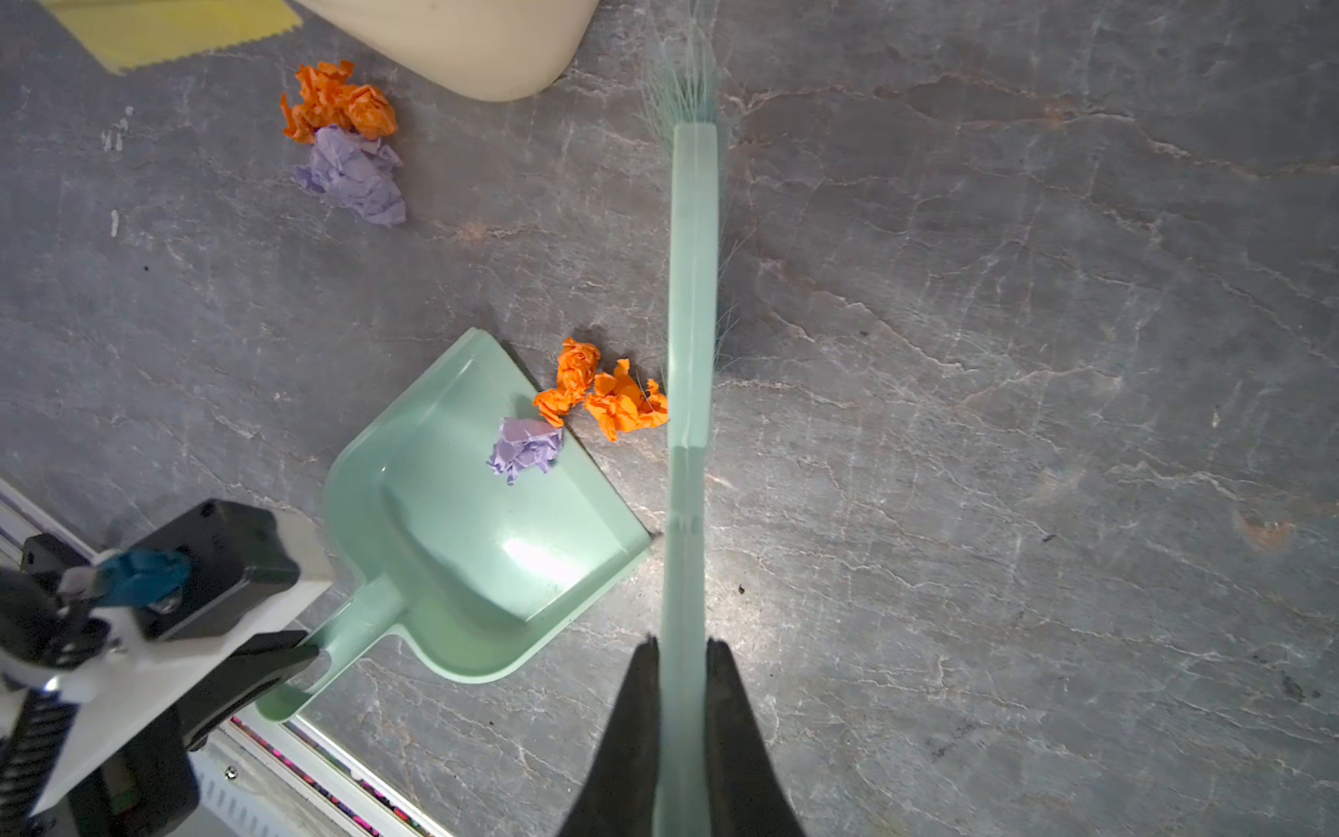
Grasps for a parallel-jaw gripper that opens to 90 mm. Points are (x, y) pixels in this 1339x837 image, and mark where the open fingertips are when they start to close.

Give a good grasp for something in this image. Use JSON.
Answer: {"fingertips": [[315, 202], [399, 81]]}

